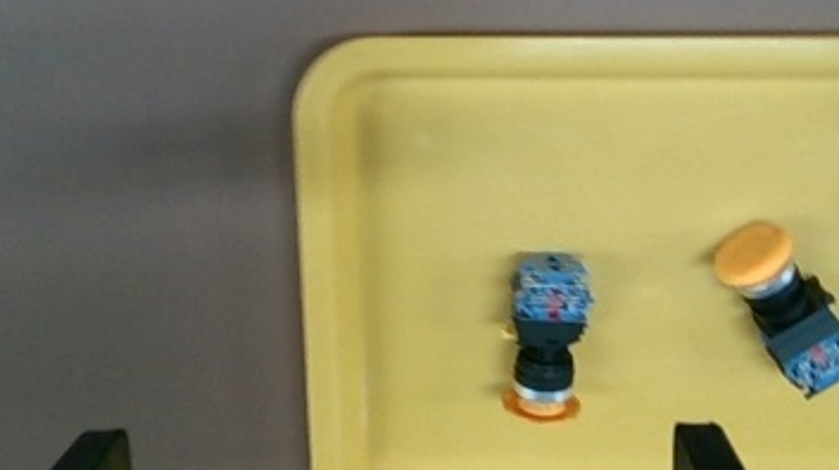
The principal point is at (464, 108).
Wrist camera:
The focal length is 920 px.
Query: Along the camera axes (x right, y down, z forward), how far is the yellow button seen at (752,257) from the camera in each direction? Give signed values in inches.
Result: [5.2, 2.7, 16.6]
